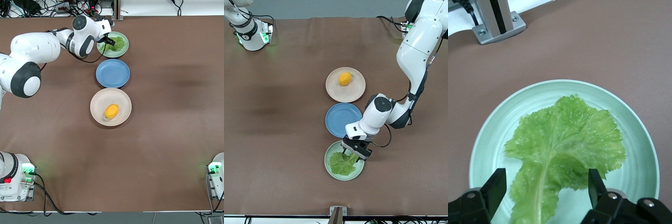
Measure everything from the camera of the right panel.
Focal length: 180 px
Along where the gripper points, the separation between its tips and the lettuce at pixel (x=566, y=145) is 31 millimeters.
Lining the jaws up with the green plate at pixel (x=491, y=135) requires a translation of 66 millimeters left and 33 millimeters up.
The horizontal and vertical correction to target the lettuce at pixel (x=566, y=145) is 19 millimeters right and 26 millimeters up.
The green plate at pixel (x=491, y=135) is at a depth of 208 millimeters.
